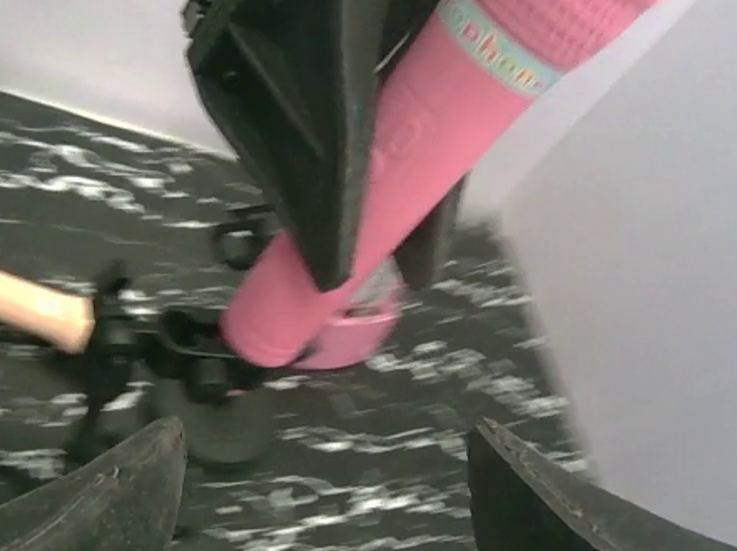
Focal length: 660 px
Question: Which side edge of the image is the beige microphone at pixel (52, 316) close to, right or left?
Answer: left

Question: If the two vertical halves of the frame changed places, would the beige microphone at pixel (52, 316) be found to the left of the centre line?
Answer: no

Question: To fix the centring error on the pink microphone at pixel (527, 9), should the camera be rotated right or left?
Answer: right

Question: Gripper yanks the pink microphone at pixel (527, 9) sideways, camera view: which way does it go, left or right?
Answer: left

